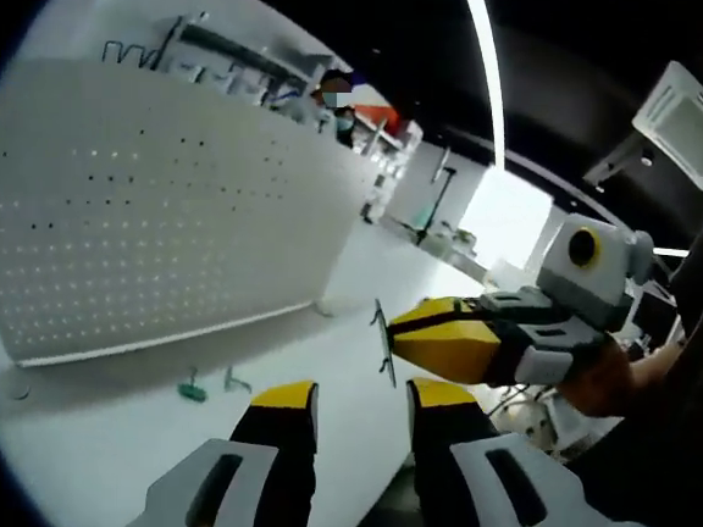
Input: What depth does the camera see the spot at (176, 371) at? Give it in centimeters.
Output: About 30 cm
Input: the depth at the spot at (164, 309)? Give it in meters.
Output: About 0.31 m
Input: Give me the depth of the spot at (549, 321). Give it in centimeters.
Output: About 13 cm
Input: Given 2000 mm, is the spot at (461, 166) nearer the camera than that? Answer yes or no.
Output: No
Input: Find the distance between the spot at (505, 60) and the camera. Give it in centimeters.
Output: About 169 cm
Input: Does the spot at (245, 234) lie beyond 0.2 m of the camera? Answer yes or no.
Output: Yes
